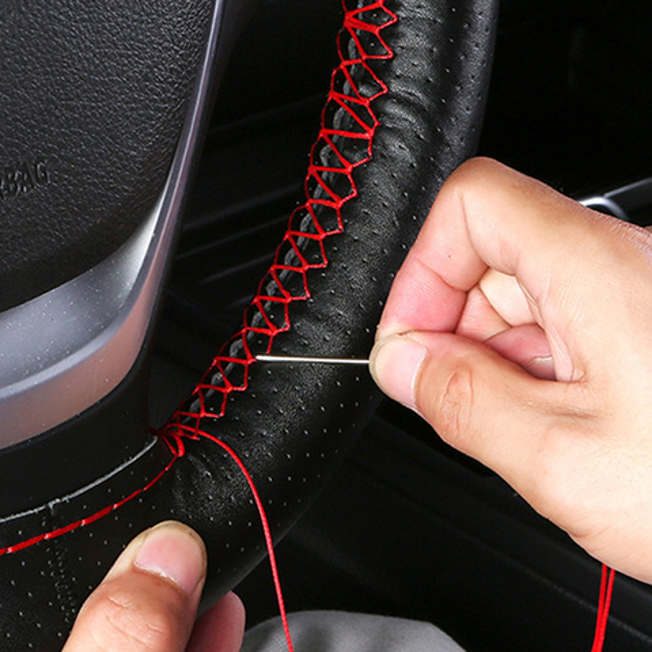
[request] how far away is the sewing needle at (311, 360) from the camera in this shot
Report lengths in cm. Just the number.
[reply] 42.0
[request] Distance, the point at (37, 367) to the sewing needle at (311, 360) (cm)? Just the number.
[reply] 7.6
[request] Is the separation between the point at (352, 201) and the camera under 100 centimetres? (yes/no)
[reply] yes
